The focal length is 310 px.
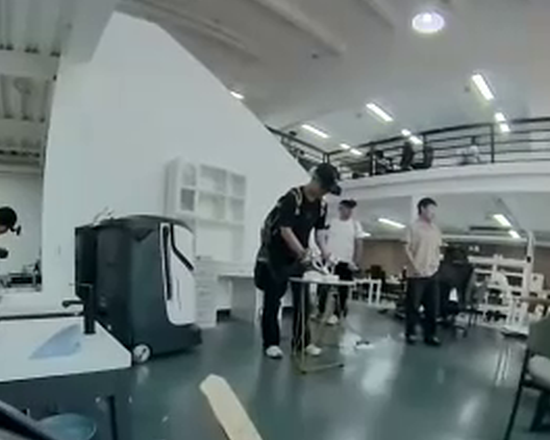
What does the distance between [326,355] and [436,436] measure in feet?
4.63

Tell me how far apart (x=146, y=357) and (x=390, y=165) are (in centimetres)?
648.5

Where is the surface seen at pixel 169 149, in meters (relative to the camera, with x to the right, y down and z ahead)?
(-1.197, -0.855, 3.653)

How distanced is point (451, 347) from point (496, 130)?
4638 millimetres

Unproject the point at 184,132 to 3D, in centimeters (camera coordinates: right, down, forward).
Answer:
(-106.4, -107.9, 380.8)

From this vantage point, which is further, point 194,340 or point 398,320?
point 398,320

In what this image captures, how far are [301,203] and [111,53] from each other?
2.72 meters

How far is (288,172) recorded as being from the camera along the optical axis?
4.96m

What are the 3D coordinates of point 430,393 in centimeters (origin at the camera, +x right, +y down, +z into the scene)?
(106.8, 109.2, 176.2)

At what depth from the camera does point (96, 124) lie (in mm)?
3003

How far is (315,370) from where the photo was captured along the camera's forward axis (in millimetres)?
2157

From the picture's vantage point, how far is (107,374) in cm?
71.2

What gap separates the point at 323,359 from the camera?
7.975 ft

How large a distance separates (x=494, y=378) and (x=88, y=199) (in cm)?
396.8

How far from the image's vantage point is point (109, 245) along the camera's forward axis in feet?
7.16

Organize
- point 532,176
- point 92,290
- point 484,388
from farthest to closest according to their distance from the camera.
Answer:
point 532,176
point 484,388
point 92,290

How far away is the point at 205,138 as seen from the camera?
157.62 inches

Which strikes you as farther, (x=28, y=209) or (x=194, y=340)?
(x=28, y=209)

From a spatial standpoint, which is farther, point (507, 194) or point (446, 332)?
point (507, 194)

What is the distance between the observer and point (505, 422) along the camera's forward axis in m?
1.31

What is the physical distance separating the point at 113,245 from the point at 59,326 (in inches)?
45.69

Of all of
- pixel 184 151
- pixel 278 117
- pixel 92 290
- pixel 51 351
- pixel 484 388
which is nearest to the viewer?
pixel 51 351

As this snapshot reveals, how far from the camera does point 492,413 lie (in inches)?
55.76
